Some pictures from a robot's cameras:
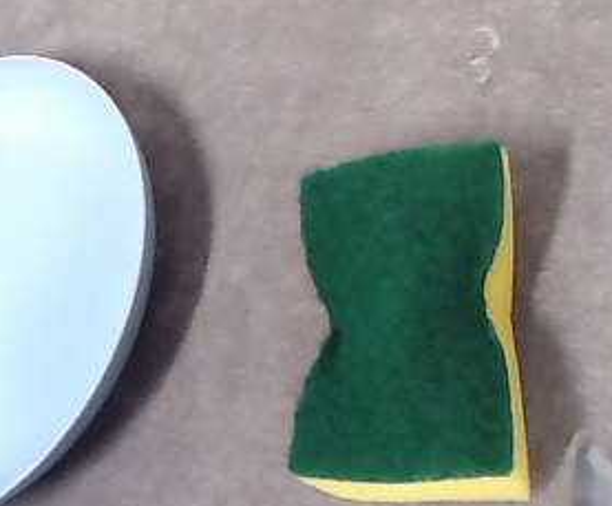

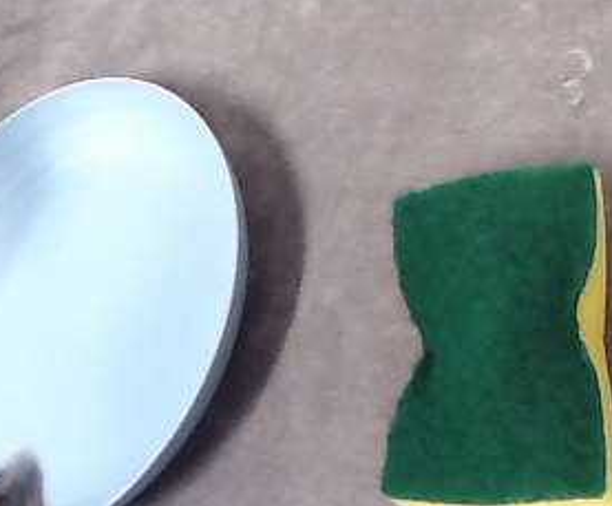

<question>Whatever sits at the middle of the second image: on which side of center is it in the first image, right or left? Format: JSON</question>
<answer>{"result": "left"}</answer>
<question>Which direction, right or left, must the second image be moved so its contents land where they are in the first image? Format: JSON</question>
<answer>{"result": "left"}</answer>
